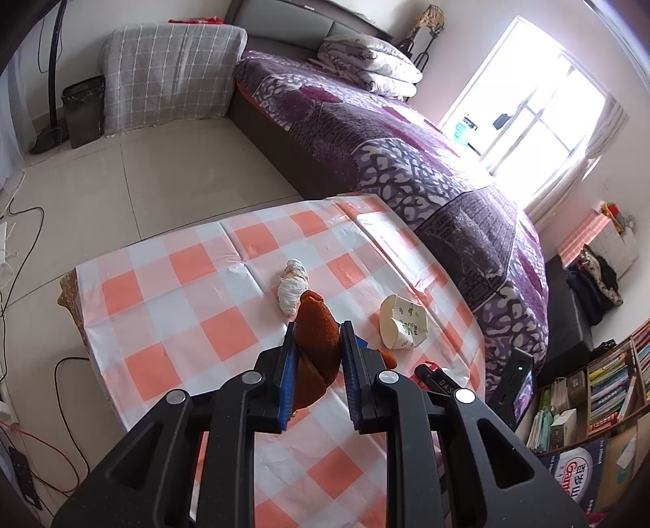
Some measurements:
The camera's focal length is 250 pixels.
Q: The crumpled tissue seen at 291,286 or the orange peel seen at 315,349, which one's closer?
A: The orange peel, by the look of it.
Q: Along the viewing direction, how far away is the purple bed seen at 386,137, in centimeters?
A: 70.2 cm from the camera.
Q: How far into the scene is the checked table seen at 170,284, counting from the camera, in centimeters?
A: I'd estimate 28.7 cm.
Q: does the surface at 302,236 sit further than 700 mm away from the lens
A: No
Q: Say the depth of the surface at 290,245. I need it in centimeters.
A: 40.5 cm, roughly.
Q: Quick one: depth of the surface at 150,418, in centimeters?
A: I'd say 5.1 cm.
